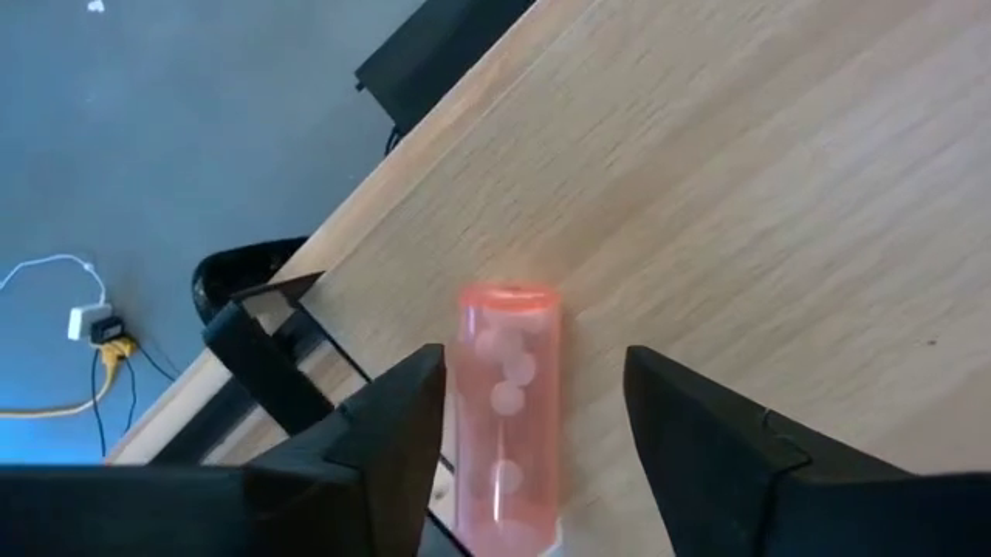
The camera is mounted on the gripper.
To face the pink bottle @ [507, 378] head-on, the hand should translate 0.8 cm to the left and 0.2 cm down.
